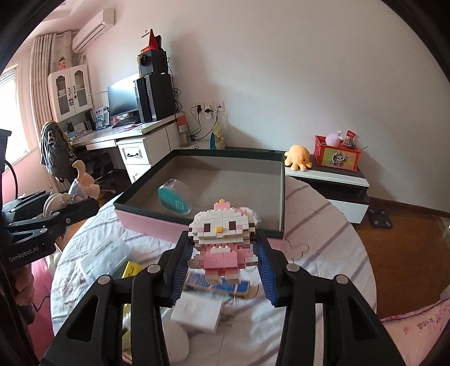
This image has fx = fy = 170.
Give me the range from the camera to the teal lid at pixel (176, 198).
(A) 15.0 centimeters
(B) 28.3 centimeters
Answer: B
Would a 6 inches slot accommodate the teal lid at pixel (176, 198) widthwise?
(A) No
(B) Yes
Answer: B
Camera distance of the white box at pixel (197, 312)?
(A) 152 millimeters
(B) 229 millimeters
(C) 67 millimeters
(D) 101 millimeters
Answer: A
